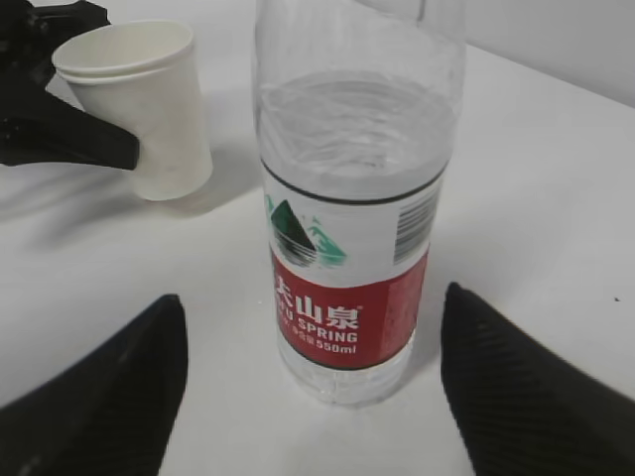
Query: How do I reposition the tool tip sideways and up or down so it's aimed at the bottle located at [360, 123]?
Result: Right 1.3 cm, up 4.3 cm.
Query: In the camera on the hand, the cup located at [131, 74] is how much up or down from the gripper center line?
Result: Up 3.7 cm.
Query: the depth at the bottle located at [360, 123]?
Result: 13.1 cm.
Query: How far ahead along the tool axis is the cup located at [131, 74] from the TCP?
Result: 16.2 cm.
